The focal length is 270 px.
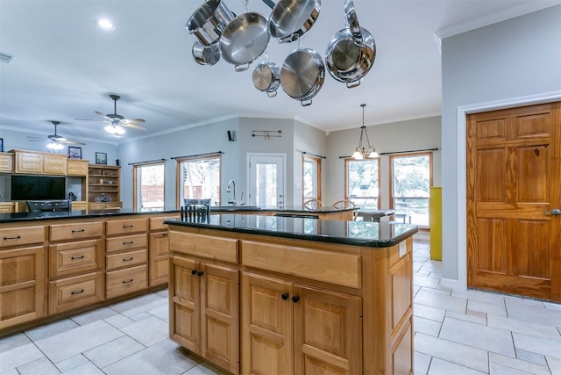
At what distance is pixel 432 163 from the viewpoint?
19.4ft

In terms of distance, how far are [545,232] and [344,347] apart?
2.76 m

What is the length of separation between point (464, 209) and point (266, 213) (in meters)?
2.43

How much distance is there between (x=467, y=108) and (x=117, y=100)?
5.52 m

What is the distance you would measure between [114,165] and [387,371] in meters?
9.59

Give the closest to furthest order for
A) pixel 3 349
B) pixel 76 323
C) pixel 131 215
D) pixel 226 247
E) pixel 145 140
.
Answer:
pixel 226 247 < pixel 3 349 < pixel 76 323 < pixel 131 215 < pixel 145 140

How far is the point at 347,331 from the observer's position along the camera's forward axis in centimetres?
118

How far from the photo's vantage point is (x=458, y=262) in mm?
2994

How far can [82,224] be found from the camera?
2.60 meters

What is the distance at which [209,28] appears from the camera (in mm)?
1707

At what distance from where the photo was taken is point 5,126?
261 inches

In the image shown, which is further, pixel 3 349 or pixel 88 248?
pixel 88 248

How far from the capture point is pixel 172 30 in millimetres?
2904

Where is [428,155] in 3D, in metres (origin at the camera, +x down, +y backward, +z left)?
(-0.72, -6.03, -3.28)

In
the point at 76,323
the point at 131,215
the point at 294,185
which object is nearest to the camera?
the point at 76,323

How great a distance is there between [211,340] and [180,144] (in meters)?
6.19

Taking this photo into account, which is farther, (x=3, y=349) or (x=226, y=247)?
(x=3, y=349)

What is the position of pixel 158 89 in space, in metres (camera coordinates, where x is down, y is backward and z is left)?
(-1.63, -4.52, 2.04)

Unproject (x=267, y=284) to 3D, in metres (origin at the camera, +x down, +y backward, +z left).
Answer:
(0.51, -1.43, 0.07)

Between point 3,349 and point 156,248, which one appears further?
point 156,248

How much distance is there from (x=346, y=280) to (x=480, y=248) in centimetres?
261

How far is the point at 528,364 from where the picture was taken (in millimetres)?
1724

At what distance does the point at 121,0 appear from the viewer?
2441mm
